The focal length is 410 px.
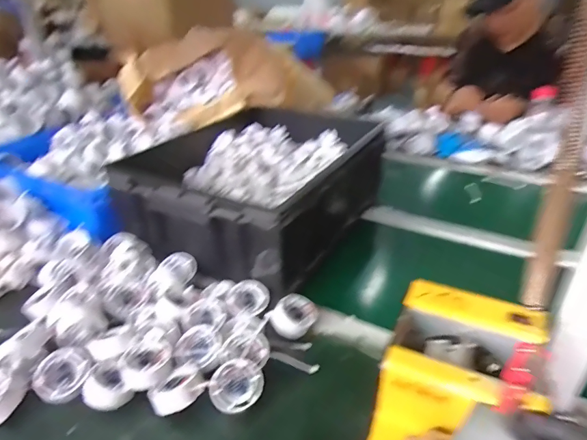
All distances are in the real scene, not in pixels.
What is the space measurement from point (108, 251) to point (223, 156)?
0.30 metres

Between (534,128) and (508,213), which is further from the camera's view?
(508,213)

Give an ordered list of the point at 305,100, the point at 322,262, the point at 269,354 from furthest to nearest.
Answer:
the point at 305,100, the point at 322,262, the point at 269,354

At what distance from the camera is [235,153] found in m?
0.87

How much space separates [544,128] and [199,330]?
99.9 cm

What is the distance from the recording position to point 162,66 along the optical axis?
105.9 centimetres

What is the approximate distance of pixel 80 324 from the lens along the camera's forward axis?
53.7 cm

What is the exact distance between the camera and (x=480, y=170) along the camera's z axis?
3.547ft

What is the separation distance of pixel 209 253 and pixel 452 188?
2.504ft

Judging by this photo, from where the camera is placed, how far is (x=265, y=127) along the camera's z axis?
0.96m

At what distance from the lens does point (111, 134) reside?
95.9 centimetres

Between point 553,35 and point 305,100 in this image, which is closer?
point 305,100

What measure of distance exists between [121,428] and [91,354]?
11.3 cm

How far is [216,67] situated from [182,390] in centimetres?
87.9

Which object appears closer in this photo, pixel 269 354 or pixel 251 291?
pixel 269 354

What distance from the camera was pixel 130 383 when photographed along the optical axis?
47.4 centimetres

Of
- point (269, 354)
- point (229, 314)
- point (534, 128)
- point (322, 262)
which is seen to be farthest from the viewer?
point (534, 128)

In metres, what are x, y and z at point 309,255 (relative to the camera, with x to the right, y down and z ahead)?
(0.028, 0.059, 0.688)

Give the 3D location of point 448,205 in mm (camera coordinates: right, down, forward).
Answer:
(442, -42, 1167)

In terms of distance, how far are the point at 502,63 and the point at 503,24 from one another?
0.715 feet

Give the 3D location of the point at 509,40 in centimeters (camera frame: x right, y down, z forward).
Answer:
(74.1, -61.5, 140.6)

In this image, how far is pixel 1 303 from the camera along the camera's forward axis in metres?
0.66

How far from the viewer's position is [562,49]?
136.5cm
